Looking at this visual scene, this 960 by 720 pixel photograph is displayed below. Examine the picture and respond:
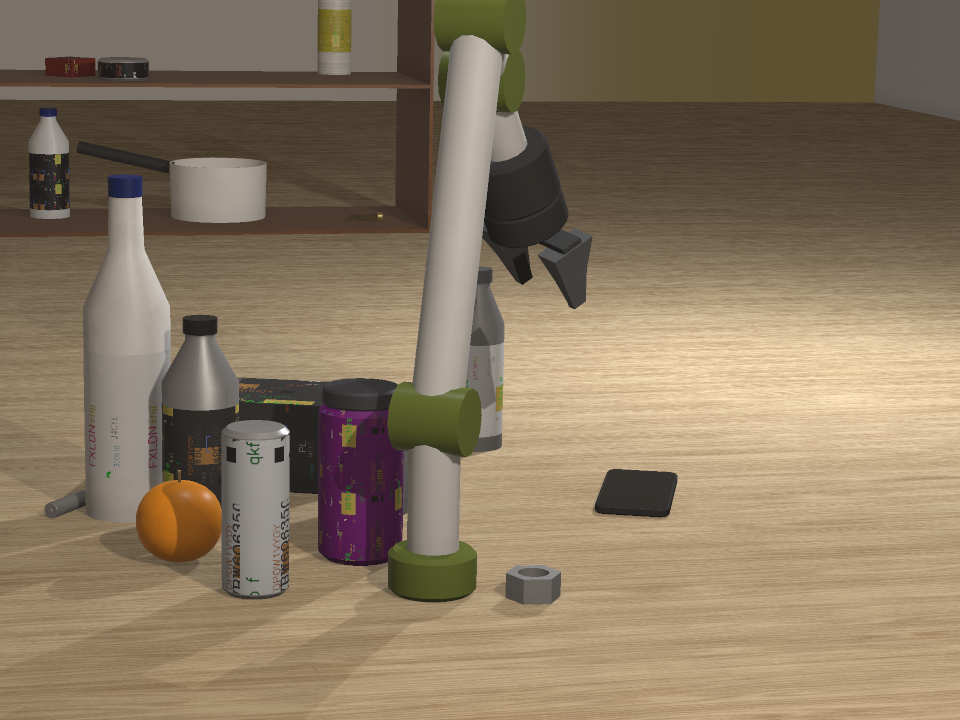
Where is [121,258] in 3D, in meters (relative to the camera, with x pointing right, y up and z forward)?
(-0.311, 0.088, 1.893)

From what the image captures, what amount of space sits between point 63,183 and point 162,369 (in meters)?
1.942

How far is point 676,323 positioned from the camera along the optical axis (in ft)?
9.646

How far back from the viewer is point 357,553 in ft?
5.895

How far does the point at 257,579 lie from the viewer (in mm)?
1703

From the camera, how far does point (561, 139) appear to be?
5.423 metres

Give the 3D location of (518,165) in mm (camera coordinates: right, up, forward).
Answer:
(33, 165, 1846)

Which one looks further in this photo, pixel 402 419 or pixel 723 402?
pixel 723 402

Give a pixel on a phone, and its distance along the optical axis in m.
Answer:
[637,493], 2.023 m

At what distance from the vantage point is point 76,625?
1.639 metres

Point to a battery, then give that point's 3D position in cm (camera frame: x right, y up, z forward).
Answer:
(65, 504), at (-36.7, -12.8, 193.4)

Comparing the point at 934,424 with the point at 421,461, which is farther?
the point at 934,424

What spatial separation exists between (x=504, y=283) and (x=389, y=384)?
1435mm

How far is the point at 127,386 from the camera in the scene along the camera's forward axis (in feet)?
6.219

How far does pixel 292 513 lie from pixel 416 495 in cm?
27.7

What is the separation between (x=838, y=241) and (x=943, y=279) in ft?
1.334

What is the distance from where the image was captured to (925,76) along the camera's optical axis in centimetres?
643.0

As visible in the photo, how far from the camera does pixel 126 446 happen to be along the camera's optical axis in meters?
1.906

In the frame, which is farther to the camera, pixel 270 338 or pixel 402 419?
pixel 270 338
